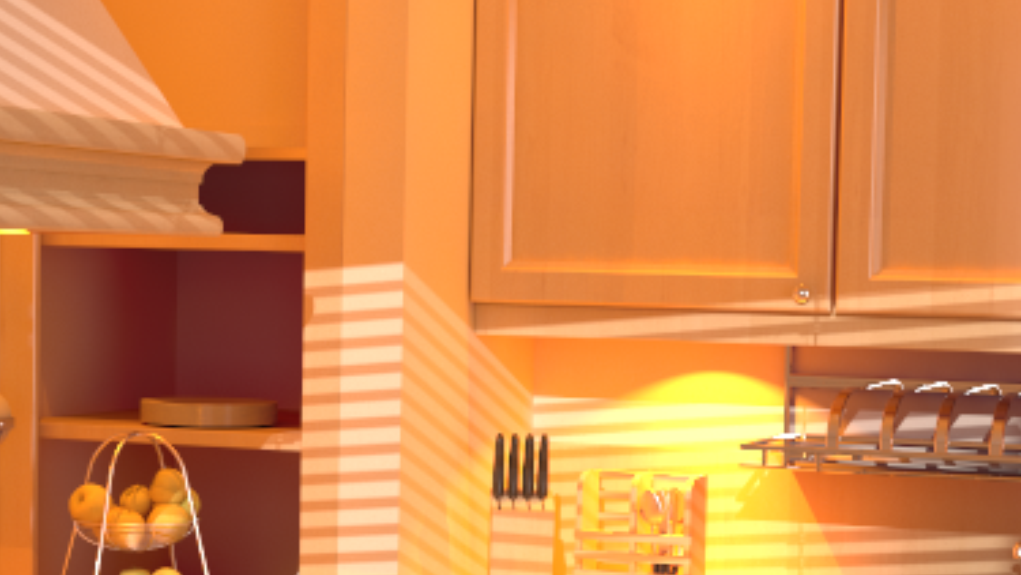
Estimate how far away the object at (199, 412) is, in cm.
393.6
